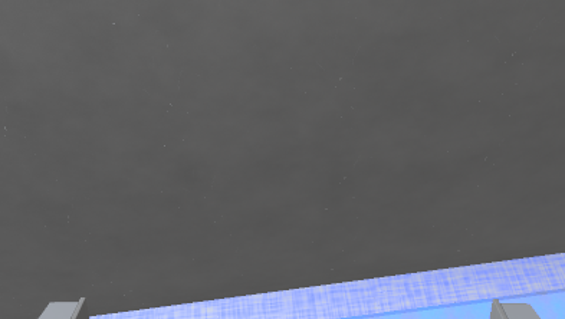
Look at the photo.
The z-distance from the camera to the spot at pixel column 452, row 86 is 59 centimetres.
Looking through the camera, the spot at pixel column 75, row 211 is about 70 centimetres away.
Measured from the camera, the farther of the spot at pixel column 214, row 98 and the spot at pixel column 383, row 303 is the spot at pixel column 383, row 303.
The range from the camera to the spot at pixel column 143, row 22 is 49 centimetres.
